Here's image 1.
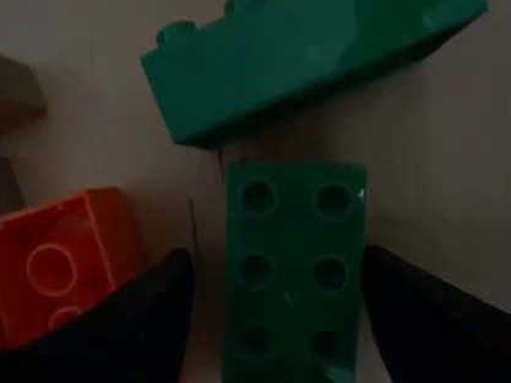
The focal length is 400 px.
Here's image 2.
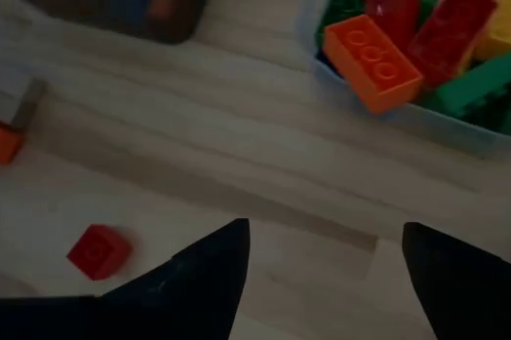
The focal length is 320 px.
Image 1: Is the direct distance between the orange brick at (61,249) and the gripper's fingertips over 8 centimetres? No.
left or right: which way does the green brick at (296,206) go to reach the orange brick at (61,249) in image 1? left
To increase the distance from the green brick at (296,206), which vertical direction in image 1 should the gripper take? down
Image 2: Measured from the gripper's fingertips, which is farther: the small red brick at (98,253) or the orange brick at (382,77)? small red brick
